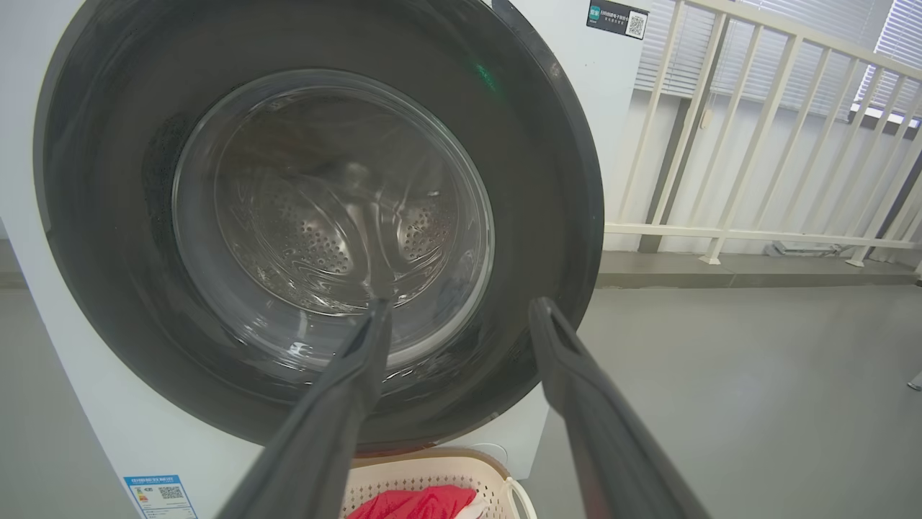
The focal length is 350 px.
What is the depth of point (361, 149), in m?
0.364
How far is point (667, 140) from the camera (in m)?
1.381
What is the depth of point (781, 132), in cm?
140.4
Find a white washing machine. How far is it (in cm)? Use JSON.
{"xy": [261, 148], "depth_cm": 34.3}
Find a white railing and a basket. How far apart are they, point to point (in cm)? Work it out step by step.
White railing: pixel (846, 211), depth ≈ 157.8 cm
Basket: pixel (459, 467), depth ≈ 52.7 cm
Gap in the image plane ≈ 194.4 cm
Depth gap = 157.8 - 52.7 = 105.1 cm
Straight-line distance = √(gap in the image plane² + depth gap²) = √(194.4² + 105.1²) = 221.0 cm
